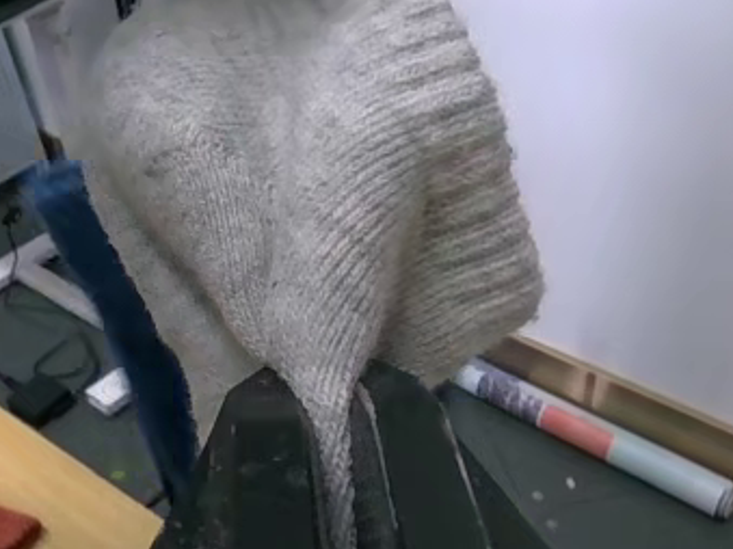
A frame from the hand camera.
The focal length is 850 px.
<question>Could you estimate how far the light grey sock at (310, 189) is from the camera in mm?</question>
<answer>95</answer>
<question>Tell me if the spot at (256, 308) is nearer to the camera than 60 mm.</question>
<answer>nope</answer>
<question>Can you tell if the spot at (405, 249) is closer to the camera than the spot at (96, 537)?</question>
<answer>yep</answer>
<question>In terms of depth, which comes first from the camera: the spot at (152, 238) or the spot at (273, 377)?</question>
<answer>spot at (273, 377)</answer>
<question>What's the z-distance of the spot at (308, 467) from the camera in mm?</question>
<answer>72</answer>
